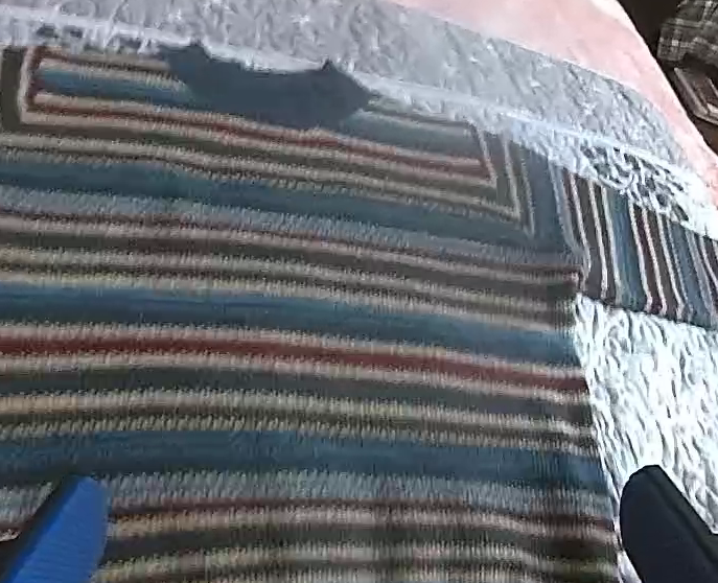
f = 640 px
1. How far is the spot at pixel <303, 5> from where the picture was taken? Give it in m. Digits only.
0.675
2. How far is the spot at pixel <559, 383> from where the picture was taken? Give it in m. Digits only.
0.525
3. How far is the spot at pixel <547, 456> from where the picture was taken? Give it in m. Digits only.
0.485
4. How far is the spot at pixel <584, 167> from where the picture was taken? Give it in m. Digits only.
0.719
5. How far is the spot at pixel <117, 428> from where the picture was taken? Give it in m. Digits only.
0.369
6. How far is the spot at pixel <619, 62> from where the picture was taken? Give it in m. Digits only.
0.952
